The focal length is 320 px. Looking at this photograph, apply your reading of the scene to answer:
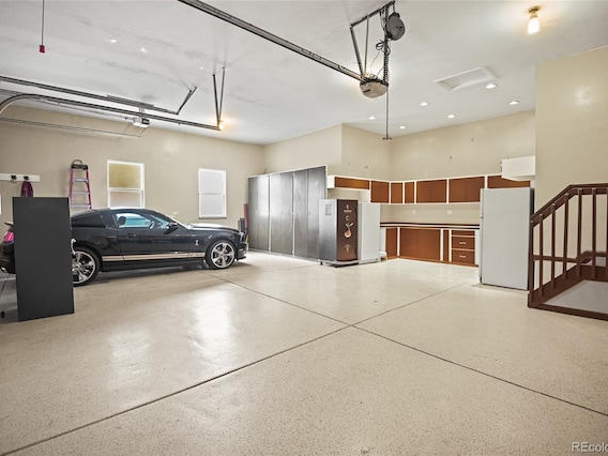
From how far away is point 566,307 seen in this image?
13.2 feet

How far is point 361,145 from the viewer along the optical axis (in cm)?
884

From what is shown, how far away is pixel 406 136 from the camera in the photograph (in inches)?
374

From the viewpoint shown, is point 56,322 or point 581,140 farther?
point 581,140

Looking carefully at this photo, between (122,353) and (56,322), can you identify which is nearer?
(122,353)

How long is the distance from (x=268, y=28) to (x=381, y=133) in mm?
5996

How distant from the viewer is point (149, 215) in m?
6.06

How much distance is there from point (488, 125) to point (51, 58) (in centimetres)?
889

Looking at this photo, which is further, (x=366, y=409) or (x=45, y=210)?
(x=45, y=210)

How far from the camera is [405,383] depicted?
2.29 m

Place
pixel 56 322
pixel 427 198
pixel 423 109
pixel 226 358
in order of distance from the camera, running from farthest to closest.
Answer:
pixel 427 198, pixel 423 109, pixel 56 322, pixel 226 358

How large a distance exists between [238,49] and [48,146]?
5411mm

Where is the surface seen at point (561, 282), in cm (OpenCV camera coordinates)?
(319, 67, 403)

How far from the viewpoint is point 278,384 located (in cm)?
226

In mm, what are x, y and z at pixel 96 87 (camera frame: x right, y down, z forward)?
(-3772, -2560, 5768)

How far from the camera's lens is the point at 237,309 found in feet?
13.2

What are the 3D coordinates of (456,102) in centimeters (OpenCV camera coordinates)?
(318, -262, 674)

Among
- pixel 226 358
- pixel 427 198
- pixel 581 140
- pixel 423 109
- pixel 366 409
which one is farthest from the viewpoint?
pixel 427 198

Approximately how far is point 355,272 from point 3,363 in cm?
548

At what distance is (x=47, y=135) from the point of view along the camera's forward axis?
6.99m

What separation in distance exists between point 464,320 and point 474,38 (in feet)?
11.9

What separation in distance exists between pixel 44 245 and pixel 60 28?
2692mm

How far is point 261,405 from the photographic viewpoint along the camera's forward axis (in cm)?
202
